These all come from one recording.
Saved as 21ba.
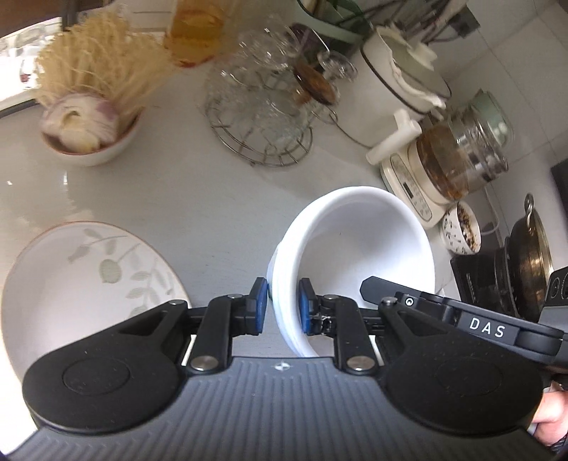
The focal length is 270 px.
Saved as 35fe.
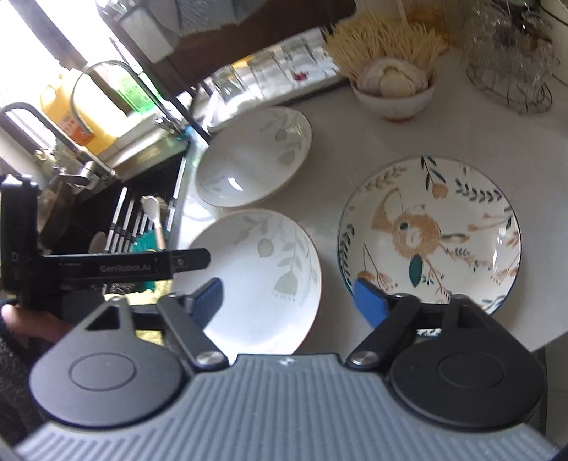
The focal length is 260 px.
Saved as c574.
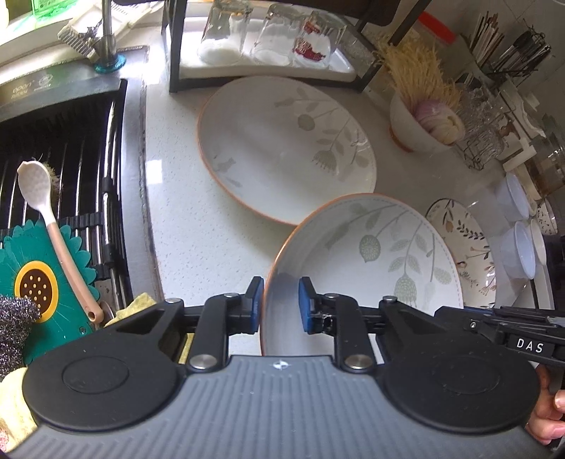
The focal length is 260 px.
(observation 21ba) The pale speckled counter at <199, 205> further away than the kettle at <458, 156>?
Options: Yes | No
No
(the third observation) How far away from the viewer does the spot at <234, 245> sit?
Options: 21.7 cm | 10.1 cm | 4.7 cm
21.7 cm
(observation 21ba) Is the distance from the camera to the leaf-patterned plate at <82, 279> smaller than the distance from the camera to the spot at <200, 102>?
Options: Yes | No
Yes
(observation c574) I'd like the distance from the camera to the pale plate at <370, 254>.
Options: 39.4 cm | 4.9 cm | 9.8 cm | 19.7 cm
19.7 cm
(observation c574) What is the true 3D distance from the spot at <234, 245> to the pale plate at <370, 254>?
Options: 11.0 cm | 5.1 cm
11.0 cm
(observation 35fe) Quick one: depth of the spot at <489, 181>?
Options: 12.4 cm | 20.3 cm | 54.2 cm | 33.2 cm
20.3 cm
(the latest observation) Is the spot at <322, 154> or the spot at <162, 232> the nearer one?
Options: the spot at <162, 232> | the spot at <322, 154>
the spot at <162, 232>
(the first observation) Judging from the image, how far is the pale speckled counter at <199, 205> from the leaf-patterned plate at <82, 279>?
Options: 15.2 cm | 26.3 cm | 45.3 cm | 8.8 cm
15.2 cm
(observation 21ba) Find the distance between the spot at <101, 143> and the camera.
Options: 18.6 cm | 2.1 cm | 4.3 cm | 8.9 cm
18.6 cm
